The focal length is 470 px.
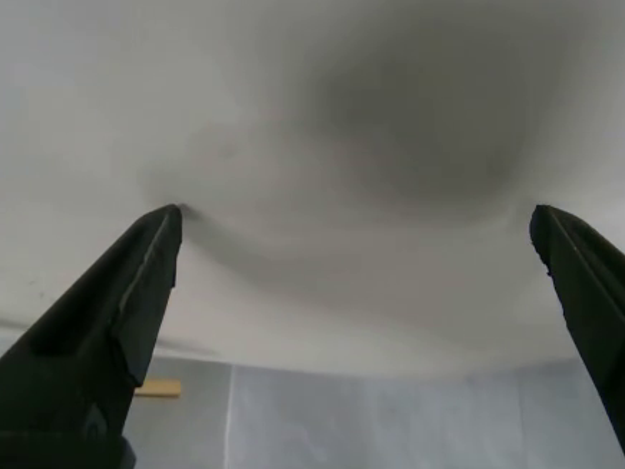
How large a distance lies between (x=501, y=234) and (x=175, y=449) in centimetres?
77.4

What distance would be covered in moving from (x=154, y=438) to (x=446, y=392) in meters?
0.481

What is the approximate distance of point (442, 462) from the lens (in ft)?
2.296

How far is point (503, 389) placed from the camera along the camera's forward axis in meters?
0.679

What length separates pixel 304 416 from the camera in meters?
0.860

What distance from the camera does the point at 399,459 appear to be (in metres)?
0.739

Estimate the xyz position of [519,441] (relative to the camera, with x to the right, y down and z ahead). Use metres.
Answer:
(0.288, 0.288, 0.647)

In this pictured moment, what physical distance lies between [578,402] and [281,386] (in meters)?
0.509

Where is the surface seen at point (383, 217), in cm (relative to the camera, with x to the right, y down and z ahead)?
(3.1, -0.8, 20.4)

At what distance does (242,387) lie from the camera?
37.42 inches

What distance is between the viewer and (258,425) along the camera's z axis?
91.1 cm

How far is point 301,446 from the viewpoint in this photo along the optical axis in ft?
2.775

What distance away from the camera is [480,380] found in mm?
702

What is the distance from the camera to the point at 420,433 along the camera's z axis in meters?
0.731

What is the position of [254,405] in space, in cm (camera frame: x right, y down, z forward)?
(-11.4, 33.5, 93.0)

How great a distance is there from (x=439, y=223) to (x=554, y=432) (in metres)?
0.562

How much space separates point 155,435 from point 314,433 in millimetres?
270
